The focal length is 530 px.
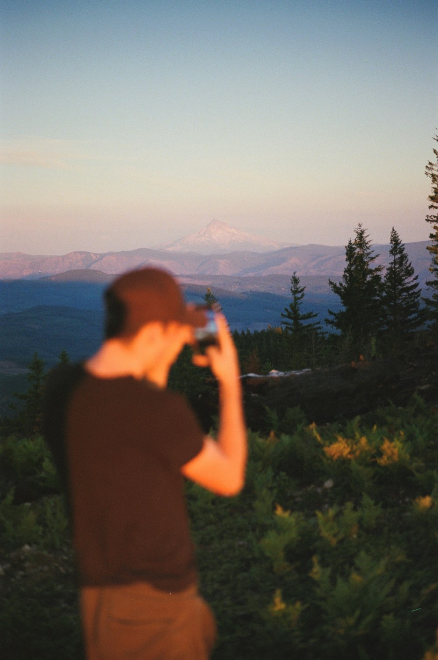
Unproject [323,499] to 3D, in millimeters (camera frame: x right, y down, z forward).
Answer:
(1203, 1949, 6066)

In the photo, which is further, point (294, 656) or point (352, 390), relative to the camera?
point (352, 390)

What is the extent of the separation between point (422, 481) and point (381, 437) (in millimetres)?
1129

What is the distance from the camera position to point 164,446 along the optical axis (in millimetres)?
1780

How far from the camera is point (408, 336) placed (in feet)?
180

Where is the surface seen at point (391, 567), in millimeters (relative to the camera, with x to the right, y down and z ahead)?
(1500, 2072, 4586)

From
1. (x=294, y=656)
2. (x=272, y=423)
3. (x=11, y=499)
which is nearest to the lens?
(x=294, y=656)

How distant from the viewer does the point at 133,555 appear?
1837 millimetres

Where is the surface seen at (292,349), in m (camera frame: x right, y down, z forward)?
(8.48, 2.20, 60.88)

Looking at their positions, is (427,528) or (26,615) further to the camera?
(427,528)

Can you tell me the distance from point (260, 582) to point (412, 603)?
4.09ft

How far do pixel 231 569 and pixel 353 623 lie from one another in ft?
4.55

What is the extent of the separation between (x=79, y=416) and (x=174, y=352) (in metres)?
0.43

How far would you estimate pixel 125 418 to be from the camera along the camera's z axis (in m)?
1.74

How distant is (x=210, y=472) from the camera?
1958mm

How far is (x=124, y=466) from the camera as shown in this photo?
1780 mm

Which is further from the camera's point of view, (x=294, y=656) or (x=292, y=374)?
(x=292, y=374)

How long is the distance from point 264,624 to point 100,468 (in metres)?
2.89

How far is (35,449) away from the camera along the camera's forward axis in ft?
24.0

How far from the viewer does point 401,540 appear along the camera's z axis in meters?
4.98

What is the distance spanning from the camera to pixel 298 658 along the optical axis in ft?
12.1

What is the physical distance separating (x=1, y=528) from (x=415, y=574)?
166 inches

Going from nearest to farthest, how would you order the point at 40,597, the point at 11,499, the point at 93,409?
the point at 93,409
the point at 40,597
the point at 11,499
